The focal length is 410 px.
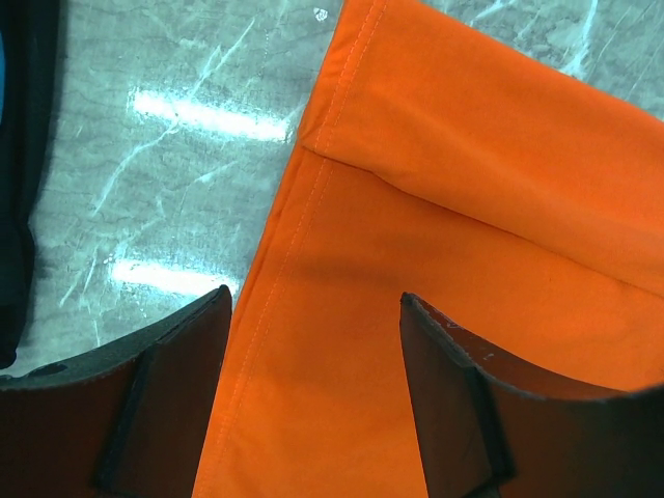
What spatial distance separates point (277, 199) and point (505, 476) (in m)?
0.179

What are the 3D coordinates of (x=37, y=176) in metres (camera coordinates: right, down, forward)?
(-0.149, -0.038, 0.204)

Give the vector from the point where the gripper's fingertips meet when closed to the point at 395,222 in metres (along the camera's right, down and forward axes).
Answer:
(0.043, -0.034, 0.081)

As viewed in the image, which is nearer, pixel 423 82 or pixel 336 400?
pixel 423 82

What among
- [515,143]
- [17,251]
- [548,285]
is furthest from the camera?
[548,285]

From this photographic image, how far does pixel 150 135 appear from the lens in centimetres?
21.1

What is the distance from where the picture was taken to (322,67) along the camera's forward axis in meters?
0.202

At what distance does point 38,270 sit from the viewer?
0.219 metres

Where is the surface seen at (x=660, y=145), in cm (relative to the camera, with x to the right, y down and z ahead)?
(19.2, -6.2, 23.4)

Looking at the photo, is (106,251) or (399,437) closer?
(106,251)

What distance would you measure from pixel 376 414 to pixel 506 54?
22.2 cm

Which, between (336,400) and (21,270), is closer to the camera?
(21,270)

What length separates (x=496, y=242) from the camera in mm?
239

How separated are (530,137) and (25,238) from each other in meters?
0.277

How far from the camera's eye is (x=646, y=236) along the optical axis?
245 mm

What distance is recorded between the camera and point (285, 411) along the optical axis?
0.818 ft

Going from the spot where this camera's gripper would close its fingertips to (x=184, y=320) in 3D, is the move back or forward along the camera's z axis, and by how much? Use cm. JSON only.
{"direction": "back", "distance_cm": 4.0}

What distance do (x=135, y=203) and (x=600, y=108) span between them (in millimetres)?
262

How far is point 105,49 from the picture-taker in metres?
0.200

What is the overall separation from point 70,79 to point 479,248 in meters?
0.237

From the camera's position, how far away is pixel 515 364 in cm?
8.3

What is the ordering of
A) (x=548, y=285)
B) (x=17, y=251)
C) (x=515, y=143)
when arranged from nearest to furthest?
(x=17, y=251)
(x=515, y=143)
(x=548, y=285)

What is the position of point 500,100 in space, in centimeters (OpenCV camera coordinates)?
(9.2, -8.2, 21.9)

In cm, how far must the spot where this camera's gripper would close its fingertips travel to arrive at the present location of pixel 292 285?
8.4

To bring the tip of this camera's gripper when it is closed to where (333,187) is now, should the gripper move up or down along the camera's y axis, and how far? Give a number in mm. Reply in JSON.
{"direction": "up", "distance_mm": 53}

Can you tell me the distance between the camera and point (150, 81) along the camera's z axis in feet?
0.674
